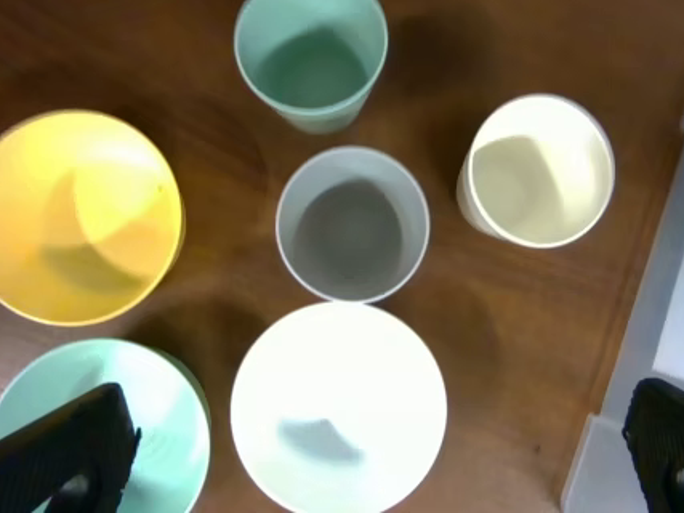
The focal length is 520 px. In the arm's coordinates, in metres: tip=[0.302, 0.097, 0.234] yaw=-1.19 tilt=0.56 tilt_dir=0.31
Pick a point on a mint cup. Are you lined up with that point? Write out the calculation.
Mint cup: pixel (311, 26)
Where the gripper would land: (367, 320)
Gap right in the image ≈ -0.036 m
Gap up in the image ≈ 0.173 m
Image right, in the arm's axes = (cos(yaw), sin(yaw)) = (cos(-1.19), sin(-1.19)) = (0.372, -0.928)
Image up, in the arm's axes = (-sin(yaw), cos(yaw)) = (0.928, 0.372)
Move = gap right × image right + gap up × image up = -0.036 × (0.372, -0.928) + 0.173 × (0.928, 0.372) = (0.147, 0.098) m
New position = tip + move = (0.302, 0.097) + (0.147, 0.098) = (0.449, 0.195) m
Distance to move = √(0.147² + 0.098²) = 0.177 m
Lined up (within 0.02 m)? 0.177 ≥ 0.02, so no
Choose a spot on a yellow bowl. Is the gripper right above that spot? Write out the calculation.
Yellow bowl: pixel (72, 231)
Where the gripper would land: (367, 320)
Gap right in the image ≈ -0.188 m
Gap up in the image ≈ 0.050 m
Image right, in the arm's axes = (cos(yaw), sin(yaw)) = (cos(-1.19), sin(-1.19)) = (0.372, -0.928)
Image up, in the arm's axes = (-sin(yaw), cos(yaw)) = (0.928, 0.372)
Move = gap right × image right + gap up × image up = -0.188 × (0.372, -0.928) + 0.050 × (0.928, 0.372) = (-0.024, 0.193) m
New position = tip + move = (0.302, 0.097) + (-0.024, 0.193) = (0.278, 0.290) m
Distance to move = √((-0.024)² + 0.193²) = 0.194 m
Lined up (within 0.02 m)? 0.194 ≥ 0.02, so no
